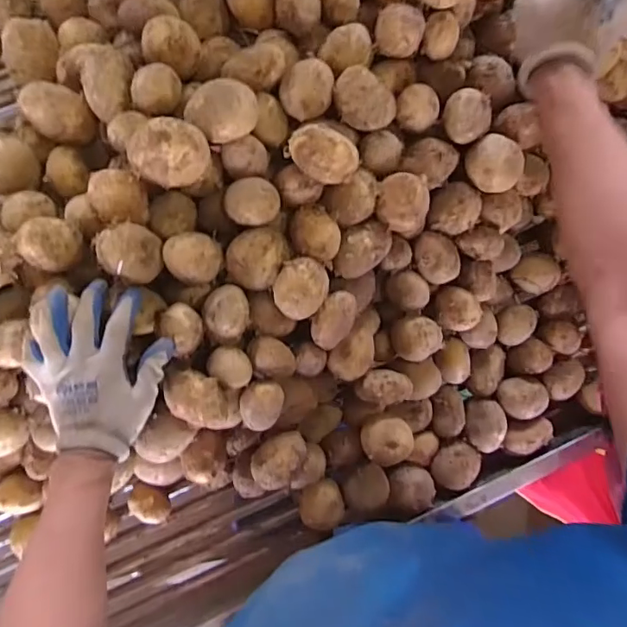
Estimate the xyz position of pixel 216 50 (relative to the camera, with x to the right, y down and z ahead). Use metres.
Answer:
(-0.106, -0.287, 0.542)

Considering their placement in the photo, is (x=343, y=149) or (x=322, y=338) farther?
(x=322, y=338)

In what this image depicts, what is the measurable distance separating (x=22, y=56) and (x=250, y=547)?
65.5 cm

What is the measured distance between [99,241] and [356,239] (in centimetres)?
26.4

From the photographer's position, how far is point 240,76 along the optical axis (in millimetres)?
509

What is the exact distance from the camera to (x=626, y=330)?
0.35 meters

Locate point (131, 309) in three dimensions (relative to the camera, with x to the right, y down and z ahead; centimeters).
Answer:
(-18.3, -0.4, 49.8)

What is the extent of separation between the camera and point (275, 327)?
55.6 centimetres

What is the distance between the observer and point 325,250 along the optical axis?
0.53 metres

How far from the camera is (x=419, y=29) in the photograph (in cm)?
52.0

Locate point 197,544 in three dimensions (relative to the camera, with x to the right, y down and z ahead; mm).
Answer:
(-153, 305, 654)

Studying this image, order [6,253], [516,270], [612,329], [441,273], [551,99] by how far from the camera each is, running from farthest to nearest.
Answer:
[516,270]
[441,273]
[6,253]
[551,99]
[612,329]

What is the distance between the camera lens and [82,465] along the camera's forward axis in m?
0.47

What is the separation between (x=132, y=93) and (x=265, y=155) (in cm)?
14.4

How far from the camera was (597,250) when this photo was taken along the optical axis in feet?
1.27

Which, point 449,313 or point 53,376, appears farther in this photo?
point 449,313

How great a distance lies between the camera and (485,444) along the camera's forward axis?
641 mm

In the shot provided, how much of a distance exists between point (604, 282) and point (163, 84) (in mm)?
438

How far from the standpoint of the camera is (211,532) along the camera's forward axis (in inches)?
25.96

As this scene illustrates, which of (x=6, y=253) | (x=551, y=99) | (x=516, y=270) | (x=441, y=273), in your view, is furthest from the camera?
(x=516, y=270)

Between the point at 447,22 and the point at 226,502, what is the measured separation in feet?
2.11

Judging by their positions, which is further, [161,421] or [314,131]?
[161,421]

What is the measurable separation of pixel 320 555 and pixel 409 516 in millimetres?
189
